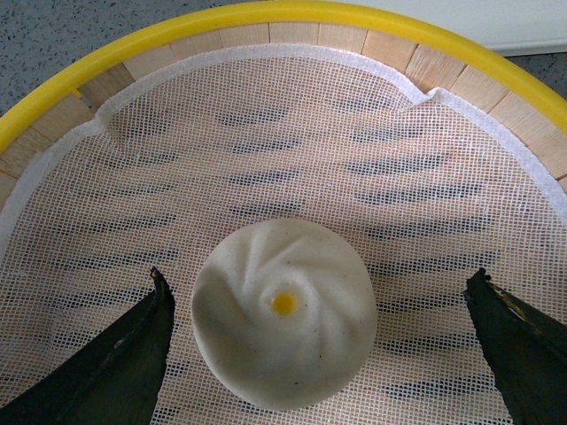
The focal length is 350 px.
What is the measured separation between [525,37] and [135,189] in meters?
0.212

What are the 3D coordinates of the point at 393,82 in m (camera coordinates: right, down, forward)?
(0.040, -0.049, 0.128)

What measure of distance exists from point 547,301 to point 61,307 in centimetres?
16.5

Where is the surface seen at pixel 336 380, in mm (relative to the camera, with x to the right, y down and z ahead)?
(14, 42, 90)

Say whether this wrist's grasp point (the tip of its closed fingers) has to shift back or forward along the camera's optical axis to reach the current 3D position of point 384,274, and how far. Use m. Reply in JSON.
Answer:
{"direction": "forward", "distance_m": 0.026}

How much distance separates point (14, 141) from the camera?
0.109 metres

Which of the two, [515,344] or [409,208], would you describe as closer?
[515,344]

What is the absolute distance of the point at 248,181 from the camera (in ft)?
0.450

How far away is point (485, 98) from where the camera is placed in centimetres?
11.6

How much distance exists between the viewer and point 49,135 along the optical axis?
0.117 m

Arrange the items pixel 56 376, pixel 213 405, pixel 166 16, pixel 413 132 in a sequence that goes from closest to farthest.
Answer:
pixel 56 376 < pixel 213 405 < pixel 413 132 < pixel 166 16

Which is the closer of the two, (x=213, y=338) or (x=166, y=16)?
(x=213, y=338)

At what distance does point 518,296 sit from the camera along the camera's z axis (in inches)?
4.71

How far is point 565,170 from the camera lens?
0.109 metres

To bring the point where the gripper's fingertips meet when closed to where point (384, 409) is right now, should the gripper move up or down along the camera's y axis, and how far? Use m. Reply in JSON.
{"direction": "down", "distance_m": 0.041}

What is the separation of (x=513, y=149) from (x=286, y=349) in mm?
99

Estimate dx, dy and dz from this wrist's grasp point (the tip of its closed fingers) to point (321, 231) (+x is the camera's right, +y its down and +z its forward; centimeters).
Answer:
(0.2, -1.7, 0.3)

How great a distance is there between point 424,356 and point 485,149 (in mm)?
75

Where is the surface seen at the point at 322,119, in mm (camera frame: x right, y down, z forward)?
(15, -38, 139)

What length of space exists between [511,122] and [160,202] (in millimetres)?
126

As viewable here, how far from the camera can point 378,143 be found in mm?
136

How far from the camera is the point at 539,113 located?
4.29 inches

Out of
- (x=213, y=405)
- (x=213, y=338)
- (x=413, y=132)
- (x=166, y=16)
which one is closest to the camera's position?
(x=213, y=338)

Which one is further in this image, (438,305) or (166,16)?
(166,16)

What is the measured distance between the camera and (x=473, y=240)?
0.416 feet

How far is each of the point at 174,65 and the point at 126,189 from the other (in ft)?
0.163

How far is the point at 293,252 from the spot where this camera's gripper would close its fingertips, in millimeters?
14
